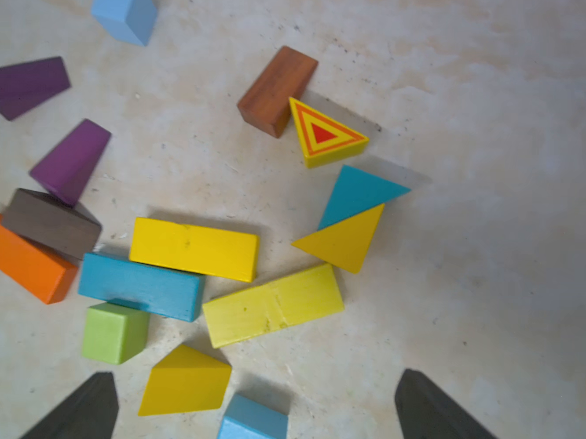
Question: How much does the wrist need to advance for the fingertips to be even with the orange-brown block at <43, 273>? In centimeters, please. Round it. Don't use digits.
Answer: eleven centimetres

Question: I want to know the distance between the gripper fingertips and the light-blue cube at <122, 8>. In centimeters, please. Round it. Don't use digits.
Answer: twenty-four centimetres

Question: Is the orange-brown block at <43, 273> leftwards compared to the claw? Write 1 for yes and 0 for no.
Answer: 1

